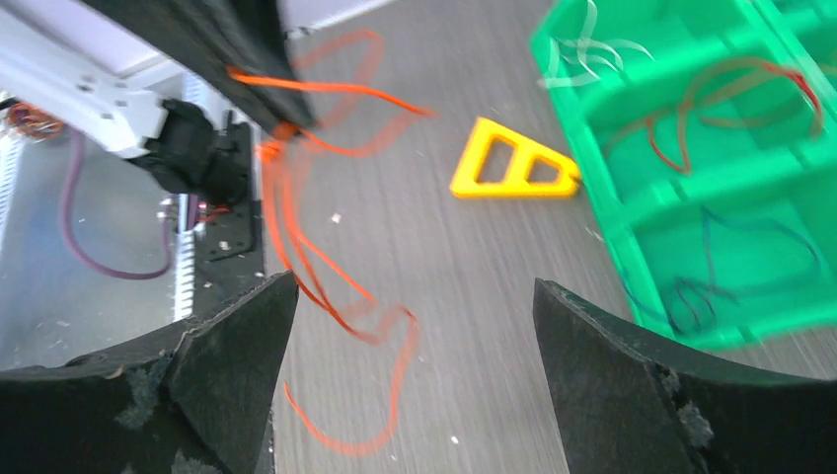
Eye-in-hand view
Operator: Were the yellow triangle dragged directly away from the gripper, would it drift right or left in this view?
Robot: Right.
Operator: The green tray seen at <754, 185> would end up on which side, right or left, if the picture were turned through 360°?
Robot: Right.
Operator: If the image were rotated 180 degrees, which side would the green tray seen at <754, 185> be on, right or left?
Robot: Left.
